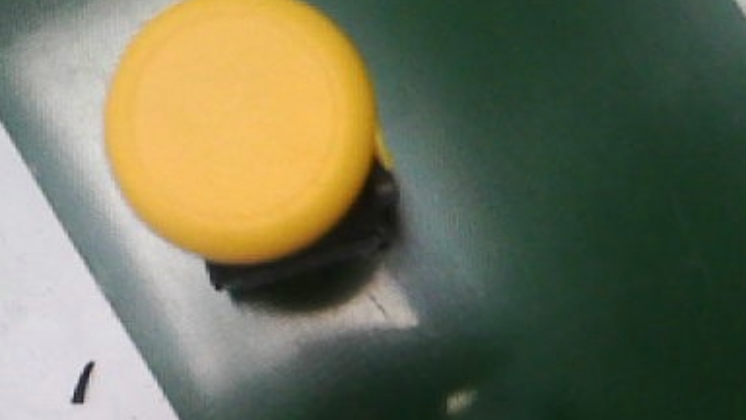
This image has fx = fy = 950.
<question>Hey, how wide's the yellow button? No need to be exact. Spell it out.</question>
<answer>thirty-seven millimetres</answer>
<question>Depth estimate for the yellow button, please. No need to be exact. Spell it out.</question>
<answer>one hundred twenty-seven millimetres</answer>
